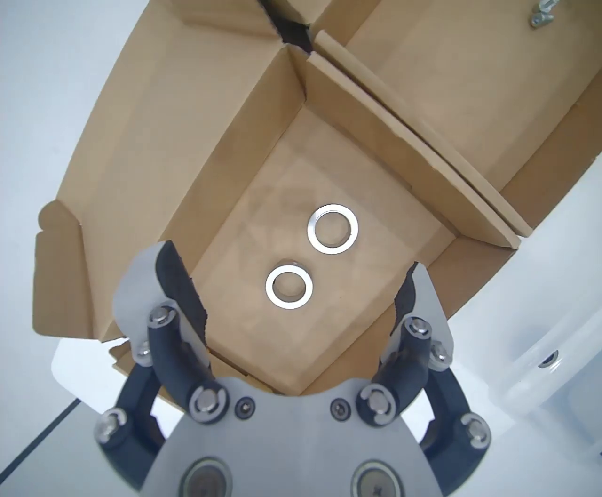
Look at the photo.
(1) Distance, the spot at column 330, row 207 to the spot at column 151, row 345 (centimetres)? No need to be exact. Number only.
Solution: 18
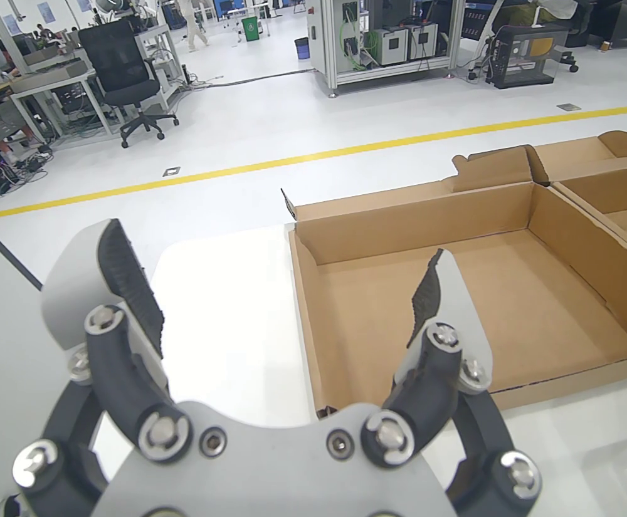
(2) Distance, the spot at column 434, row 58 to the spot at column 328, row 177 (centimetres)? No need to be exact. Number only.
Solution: 204
